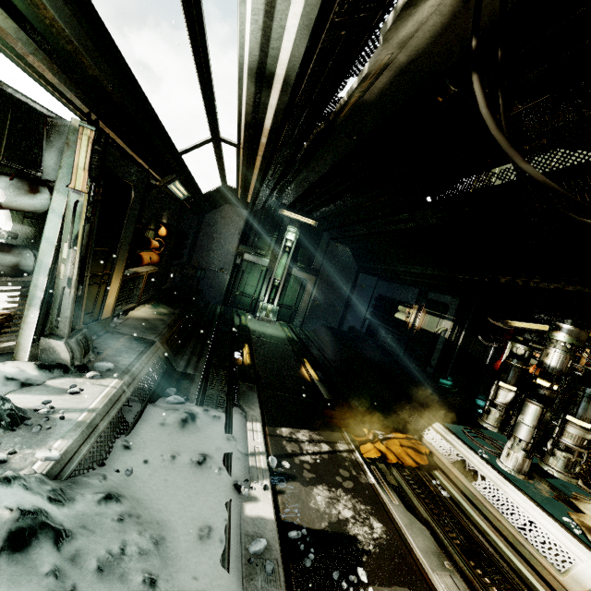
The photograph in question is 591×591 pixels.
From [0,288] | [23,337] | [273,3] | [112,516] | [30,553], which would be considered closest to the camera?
[30,553]

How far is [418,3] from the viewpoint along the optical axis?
221cm

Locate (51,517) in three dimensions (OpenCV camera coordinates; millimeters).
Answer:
(-1485, 1350, 1797)

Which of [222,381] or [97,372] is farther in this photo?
[222,381]

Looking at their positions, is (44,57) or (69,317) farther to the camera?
(69,317)

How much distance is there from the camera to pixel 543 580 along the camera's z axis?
3213mm

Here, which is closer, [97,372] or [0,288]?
[97,372]

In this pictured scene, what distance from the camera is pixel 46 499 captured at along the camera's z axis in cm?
185

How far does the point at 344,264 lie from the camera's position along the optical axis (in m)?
13.1

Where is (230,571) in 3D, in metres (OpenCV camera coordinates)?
(-0.50, 2.12, 2.27)

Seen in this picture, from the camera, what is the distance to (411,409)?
6.30 metres

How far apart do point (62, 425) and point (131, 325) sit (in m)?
3.16

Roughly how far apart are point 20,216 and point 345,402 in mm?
5783

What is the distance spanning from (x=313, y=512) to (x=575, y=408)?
12.2ft

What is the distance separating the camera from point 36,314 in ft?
10.5

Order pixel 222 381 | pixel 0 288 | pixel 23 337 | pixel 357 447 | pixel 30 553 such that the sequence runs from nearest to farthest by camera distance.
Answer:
pixel 30 553 < pixel 23 337 < pixel 357 447 < pixel 222 381 < pixel 0 288

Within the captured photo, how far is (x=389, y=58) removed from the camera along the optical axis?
293 cm

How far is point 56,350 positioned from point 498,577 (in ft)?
17.4

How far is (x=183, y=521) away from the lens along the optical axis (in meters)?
2.51

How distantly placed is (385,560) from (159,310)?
6.32m

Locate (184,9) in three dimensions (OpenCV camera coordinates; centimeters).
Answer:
(-85, -219, 226)

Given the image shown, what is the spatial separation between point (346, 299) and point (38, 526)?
12.3m

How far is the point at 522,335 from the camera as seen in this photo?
6480 millimetres
